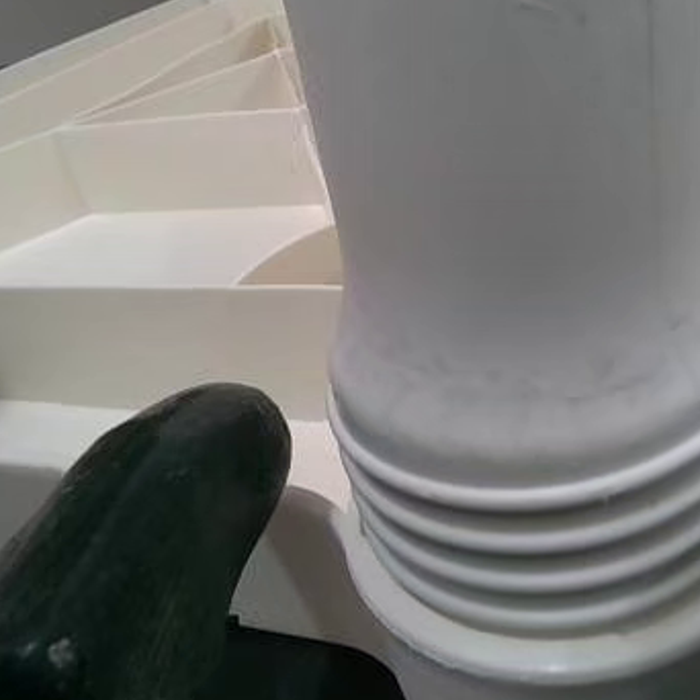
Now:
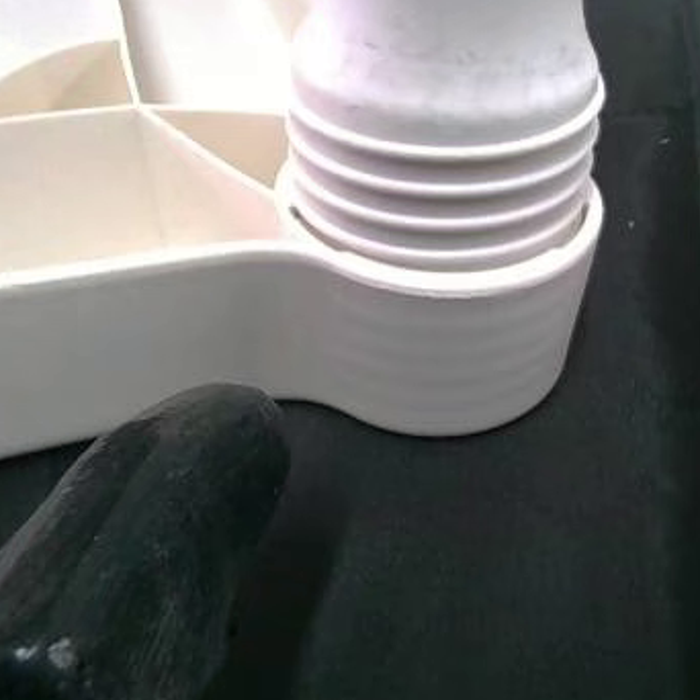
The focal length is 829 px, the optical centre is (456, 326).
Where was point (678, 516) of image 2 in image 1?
out of view
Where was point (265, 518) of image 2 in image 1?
on the gripper
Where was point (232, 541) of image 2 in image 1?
on the gripper
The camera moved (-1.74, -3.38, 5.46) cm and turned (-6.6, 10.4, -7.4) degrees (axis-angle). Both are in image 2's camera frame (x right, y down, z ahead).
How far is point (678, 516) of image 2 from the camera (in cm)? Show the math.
Match in image 1: out of view, so can't triangulate
Depth ≈ 13.9 cm
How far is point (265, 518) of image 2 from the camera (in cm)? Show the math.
Match in image 1: it moves with the camera, so can't triangulate
Depth ≈ 9.1 cm
